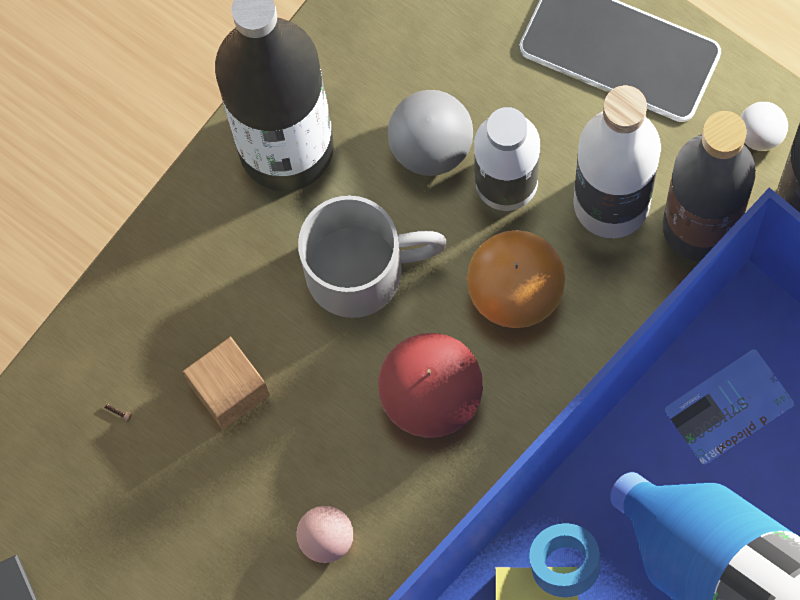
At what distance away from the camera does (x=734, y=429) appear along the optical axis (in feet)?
6.841

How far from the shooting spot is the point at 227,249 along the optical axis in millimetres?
2140

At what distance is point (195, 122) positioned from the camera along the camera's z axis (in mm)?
2955

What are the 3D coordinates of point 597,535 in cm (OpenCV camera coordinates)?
(15.0, 17.8, 206.9)

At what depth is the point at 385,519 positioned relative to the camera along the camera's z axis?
6.825 feet

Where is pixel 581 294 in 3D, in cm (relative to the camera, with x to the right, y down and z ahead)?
(14.1, -0.4, 212.1)

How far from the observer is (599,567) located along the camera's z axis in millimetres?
2021

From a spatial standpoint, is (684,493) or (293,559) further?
(293,559)

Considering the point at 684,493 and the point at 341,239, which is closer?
the point at 684,493

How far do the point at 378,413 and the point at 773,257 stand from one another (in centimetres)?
32.4

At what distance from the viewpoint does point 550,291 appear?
206.3 cm

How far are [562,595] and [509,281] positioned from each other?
0.782 ft

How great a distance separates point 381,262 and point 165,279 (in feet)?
0.557

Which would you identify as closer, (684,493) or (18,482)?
(684,493)

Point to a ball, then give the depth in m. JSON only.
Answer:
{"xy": [430, 132], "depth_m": 2.090}

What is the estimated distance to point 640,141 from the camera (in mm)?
1964

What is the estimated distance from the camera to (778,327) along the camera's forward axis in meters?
2.105

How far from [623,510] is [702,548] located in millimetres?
120
